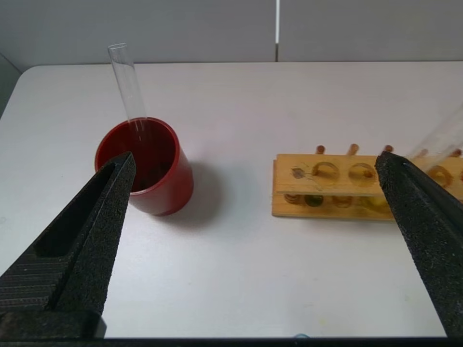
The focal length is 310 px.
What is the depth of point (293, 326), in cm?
30.0
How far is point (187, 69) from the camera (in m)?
0.449
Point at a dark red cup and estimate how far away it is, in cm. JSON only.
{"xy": [163, 187], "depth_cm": 28.4}
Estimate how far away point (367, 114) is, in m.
0.387
